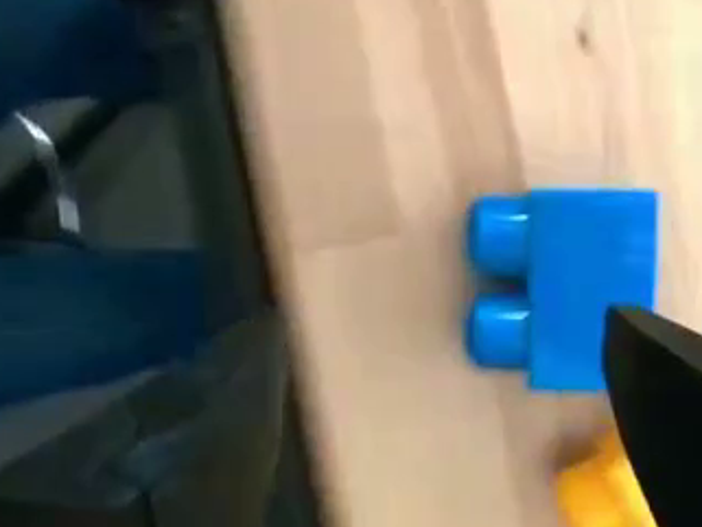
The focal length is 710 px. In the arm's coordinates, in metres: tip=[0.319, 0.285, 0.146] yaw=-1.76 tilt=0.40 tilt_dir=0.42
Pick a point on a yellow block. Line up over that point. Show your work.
Yellow block: at (611, 508)
Spot straight below the gripper: (509, 271)
Error right in the picture ~ 0.031 m
Error up in the picture ~ -0.073 m
Picture right, in the arm's axes = (cos(yaw), sin(yaw)) = (cos(-1.76), sin(-1.76)) = (-0.188, -0.982)
Picture up, in the arm's axes = (-sin(yaw), cos(yaw)) = (0.982, -0.188)
Move = error right * picture right + error up * picture up = 0.031 * (-0.188, -0.982) + (-0.073) * (0.982, -0.188) = (-0.078, -0.017) m
Goal = tip + move = (0.319, 0.285) + (-0.078, -0.017) = (0.241, 0.268) m
Distance to move = sqrt((-0.078)**2 + (-0.017)**2) = 0.080 m
Lined up to begin with (within 0.02 m)? 0.080 >= 0.02, so no
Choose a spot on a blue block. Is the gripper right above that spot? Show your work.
Blue block: at (563, 285)
Spot straight below the gripper: (509, 271)
Error right in the picture ~ 0.016 m
Error up in the picture ~ -0.004 m
Picture right, in the arm's axes = (cos(yaw), sin(yaw)) = (cos(-1.76), sin(-1.76)) = (-0.188, -0.982)
Picture up, in the arm's axes = (-sin(yaw), cos(yaw)) = (0.982, -0.188)
Move = error right * picture right + error up * picture up = 0.016 * (-0.188, -0.982) + (-0.004) * (0.982, -0.188) = (-0.007, -0.015) m
Goal = tip + move = (0.319, 0.285) + (-0.007, -0.015) = (0.312, 0.270) m
Distance to move = sqrt((-0.007)**2 + (-0.015)**2) = 0.017 m
Lined up (within 0.02 m)? 0.017 < 0.02, so yes
